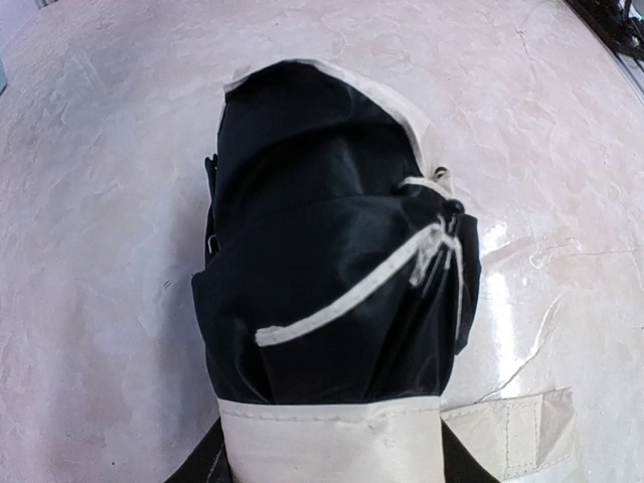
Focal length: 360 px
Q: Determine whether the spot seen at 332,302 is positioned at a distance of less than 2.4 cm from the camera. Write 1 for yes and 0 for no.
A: 0
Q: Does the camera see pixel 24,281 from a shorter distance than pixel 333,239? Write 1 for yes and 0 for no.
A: 0
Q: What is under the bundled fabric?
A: A pale, shiny, marble-patterned surface is under the bundled fabric.
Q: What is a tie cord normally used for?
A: It is normally used for fastening or tightening fabric.
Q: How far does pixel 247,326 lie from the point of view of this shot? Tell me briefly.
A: Looks like 6.1 cm.
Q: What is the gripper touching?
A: It is touching a bundled fabric item in black and cream.
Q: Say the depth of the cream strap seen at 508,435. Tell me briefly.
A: Maybe 10.6 cm.
